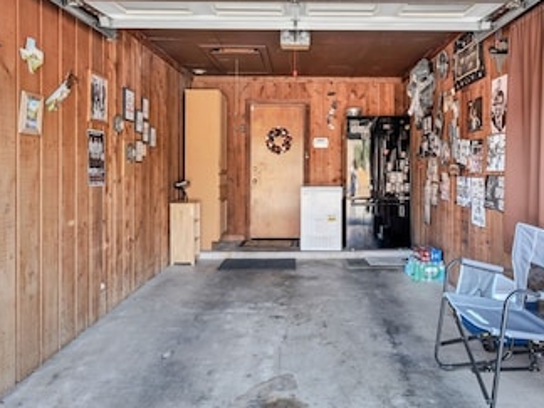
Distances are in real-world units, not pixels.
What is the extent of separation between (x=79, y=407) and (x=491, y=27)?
11.6 ft

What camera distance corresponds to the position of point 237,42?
14.8 feet

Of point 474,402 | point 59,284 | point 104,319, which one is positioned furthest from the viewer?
point 104,319

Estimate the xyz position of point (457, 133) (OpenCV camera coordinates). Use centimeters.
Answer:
(176, -68, 382)

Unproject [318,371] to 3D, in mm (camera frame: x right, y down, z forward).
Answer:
(285, 985, 2572)

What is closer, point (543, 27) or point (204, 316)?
point (543, 27)

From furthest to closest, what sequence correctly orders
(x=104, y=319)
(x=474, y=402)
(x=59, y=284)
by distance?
(x=104, y=319)
(x=59, y=284)
(x=474, y=402)

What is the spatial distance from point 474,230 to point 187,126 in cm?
392

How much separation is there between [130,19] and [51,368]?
2.43 m

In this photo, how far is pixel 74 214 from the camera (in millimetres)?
3140

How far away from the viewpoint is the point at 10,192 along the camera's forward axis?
2455 millimetres

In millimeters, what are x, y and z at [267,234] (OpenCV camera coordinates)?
(-41, 438, 6553)

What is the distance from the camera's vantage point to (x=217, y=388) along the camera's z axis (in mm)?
2428

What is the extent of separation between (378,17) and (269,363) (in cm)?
244

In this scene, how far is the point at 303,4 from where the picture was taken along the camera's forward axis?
2645mm

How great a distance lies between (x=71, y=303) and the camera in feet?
10.3

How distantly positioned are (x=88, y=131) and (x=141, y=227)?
141 centimetres

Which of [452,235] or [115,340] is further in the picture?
[452,235]

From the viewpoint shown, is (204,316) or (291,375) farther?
(204,316)

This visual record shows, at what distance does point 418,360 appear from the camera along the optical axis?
8.80 ft

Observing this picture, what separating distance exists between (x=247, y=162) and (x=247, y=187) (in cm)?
40

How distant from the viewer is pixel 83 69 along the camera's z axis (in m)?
3.16

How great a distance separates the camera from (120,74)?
149 inches
